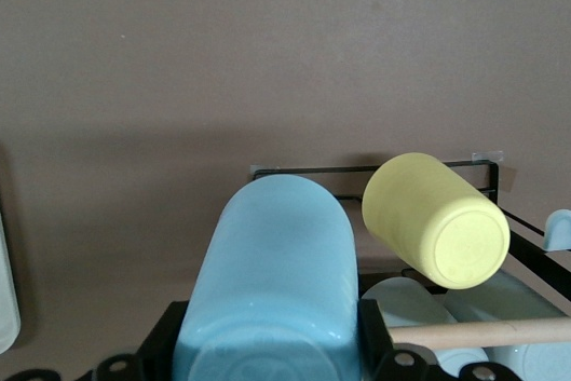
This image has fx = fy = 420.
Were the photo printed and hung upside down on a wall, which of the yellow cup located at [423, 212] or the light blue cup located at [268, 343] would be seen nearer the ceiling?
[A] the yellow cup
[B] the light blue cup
B
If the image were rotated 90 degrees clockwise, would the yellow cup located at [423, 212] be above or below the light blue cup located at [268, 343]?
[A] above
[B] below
B
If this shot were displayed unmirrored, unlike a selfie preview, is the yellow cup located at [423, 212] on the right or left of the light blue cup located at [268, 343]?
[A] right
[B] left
A
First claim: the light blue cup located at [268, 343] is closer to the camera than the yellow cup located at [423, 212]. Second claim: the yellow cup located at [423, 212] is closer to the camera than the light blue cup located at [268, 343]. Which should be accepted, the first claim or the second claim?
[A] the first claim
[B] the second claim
A
